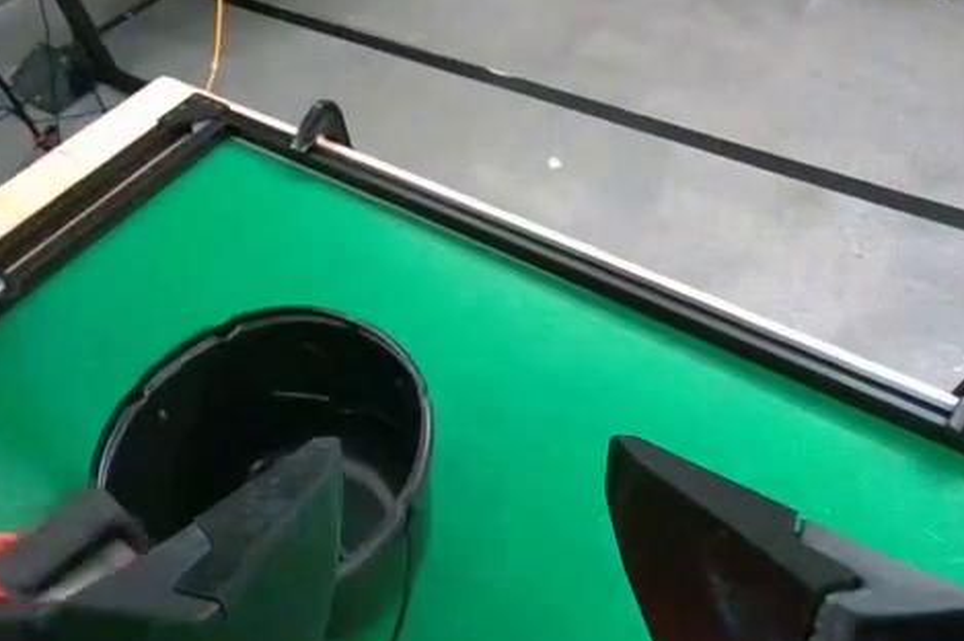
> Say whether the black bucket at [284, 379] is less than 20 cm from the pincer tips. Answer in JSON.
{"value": false}
